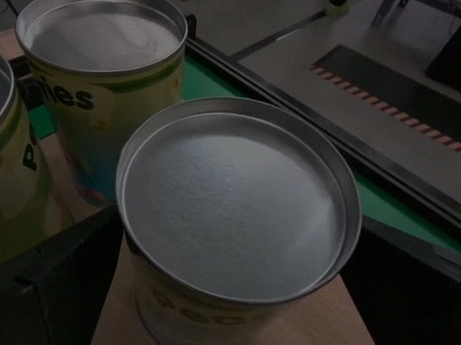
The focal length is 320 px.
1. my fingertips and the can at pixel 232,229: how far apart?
2 cm
